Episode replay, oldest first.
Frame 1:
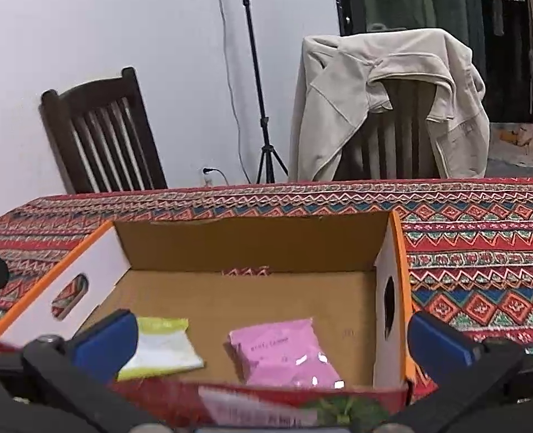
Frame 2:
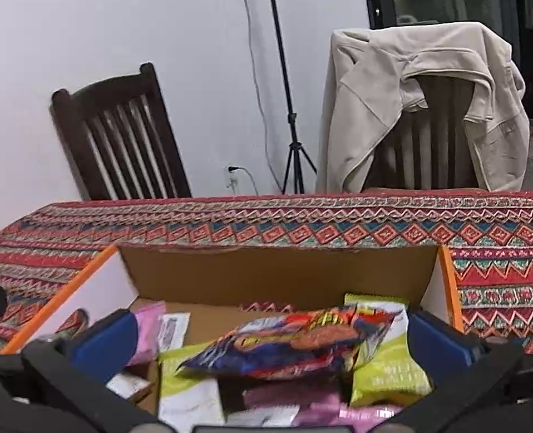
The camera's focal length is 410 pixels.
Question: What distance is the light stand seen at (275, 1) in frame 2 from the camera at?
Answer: Roughly 157.7 cm from the viewpoint.

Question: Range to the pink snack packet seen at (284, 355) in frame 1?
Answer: Depth: 30.4 cm.

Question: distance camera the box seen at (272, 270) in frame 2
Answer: Roughly 37.6 cm.

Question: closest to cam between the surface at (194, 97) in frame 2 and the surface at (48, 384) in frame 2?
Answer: Pretty sure it's the surface at (48, 384) in frame 2.

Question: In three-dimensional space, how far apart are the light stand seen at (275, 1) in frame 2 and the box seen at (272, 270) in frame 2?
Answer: ~153.6 cm

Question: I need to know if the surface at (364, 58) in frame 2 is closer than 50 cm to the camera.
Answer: No

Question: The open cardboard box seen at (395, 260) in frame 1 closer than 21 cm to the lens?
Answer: No

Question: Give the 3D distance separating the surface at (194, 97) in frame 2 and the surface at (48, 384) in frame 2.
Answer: I get 140.8 cm.

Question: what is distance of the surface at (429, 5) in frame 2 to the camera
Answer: 163.6 cm.

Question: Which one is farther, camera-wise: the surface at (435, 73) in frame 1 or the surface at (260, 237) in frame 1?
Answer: Looks like the surface at (435, 73) in frame 1.

